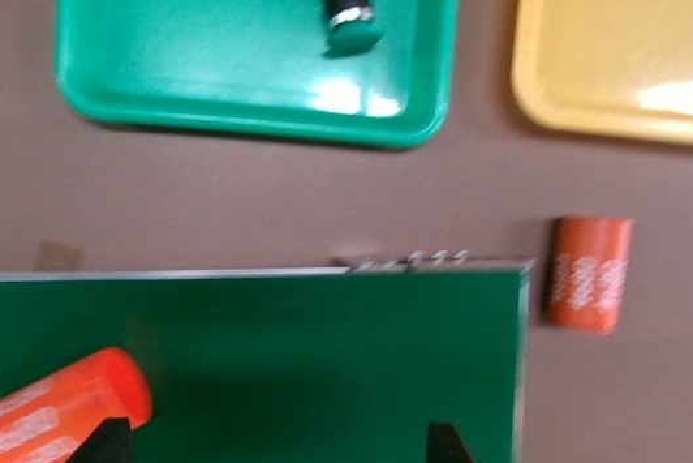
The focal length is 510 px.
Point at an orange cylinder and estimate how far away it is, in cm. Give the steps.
Position in the image: (593, 243)
Edges: (580, 329), (596, 217)
Apparent size = √((596 - 580)² + (329 - 217)²) = 113 px
Actual size ≈ 8.3 cm
Depth = focal length × actual size / apparent size = 510 × 8.3 / 113 = 37.5 cm
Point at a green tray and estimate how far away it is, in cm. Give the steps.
Position in the image: (167, 47)
Edges: (57, 41), (452, 41)
Apparent size = 452 - 57 = 395 px
Actual size ≈ 25.2 cm
Depth = focal length × actual size / apparent size = 510 × 25.2 / 395 = 32.5 cm
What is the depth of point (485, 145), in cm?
36.9
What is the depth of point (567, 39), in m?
0.367
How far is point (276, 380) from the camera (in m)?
0.296
